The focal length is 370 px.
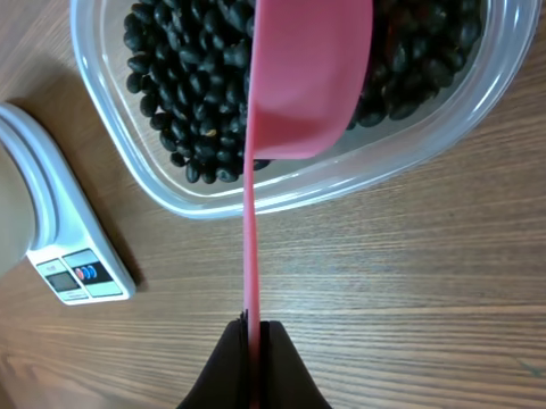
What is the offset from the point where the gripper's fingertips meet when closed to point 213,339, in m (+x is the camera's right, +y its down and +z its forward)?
(-0.049, 0.086, 0.233)

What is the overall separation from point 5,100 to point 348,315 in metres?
0.369

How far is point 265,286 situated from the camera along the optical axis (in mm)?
267

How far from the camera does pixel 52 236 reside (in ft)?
1.113

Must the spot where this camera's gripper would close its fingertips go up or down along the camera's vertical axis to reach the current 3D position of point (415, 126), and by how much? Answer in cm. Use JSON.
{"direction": "up", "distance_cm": 5.7}

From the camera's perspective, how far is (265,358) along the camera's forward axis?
0.257 ft

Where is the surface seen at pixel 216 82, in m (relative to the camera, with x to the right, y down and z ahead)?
(-0.024, -0.052, 0.154)

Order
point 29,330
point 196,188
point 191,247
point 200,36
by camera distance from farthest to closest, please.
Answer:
1. point 29,330
2. point 191,247
3. point 196,188
4. point 200,36

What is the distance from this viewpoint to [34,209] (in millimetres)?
313

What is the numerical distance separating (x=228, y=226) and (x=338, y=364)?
4.91 inches

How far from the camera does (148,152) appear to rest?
173 millimetres

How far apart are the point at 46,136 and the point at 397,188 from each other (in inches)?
11.63

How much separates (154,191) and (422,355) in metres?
0.182

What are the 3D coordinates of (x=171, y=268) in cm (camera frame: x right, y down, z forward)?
(-8.9, 5.6, 31.7)

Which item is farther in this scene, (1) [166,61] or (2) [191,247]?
(2) [191,247]

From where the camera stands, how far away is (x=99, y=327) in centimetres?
44.4

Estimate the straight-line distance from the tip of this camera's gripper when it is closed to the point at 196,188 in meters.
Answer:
0.095

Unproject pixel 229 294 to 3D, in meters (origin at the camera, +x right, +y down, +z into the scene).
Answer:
(-0.035, 0.072, 0.292)

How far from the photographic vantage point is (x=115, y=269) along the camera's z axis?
1.092 ft

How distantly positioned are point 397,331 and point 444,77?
161 millimetres

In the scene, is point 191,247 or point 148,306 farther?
point 148,306

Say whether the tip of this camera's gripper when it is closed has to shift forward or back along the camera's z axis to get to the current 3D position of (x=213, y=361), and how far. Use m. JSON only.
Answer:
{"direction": "back", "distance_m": 0.025}

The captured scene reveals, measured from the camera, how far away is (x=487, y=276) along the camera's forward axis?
18.6cm

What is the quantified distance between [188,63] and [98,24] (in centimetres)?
4.3

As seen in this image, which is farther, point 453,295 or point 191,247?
point 191,247

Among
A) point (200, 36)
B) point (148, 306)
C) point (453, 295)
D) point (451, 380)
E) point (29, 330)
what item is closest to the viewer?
point (200, 36)

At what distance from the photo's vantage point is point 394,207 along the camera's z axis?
195mm
